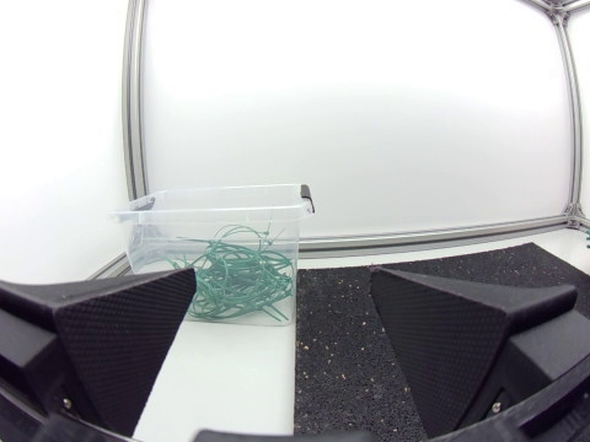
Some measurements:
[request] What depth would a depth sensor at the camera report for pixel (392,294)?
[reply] approximately 8.8 cm
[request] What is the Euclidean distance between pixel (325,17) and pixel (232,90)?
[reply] approximately 27.4 cm
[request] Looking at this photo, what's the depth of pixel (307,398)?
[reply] approximately 23.2 cm
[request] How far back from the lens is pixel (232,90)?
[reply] approximately 55.4 cm
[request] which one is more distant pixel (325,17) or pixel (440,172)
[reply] pixel (440,172)
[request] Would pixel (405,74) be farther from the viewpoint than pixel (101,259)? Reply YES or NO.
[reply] YES
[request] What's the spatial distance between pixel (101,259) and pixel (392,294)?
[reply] approximately 56.7 cm
